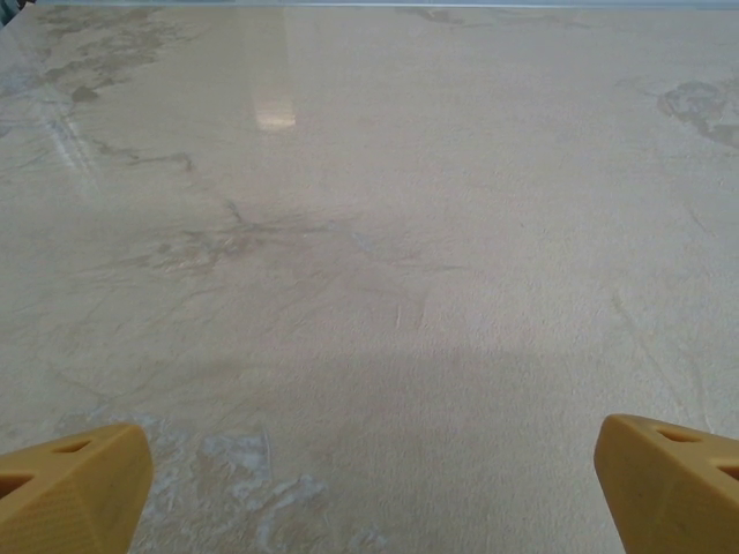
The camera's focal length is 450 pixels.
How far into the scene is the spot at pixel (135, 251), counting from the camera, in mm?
Roughly 201 millimeters.
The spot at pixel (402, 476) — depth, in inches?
5.7 inches, roughly.
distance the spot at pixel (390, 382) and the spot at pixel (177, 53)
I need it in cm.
roughly 28.1 centimeters
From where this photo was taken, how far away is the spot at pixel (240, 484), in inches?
The depth is 5.6 inches.
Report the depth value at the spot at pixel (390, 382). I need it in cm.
It's 16.4 centimeters away.
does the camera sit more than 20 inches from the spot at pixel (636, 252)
No
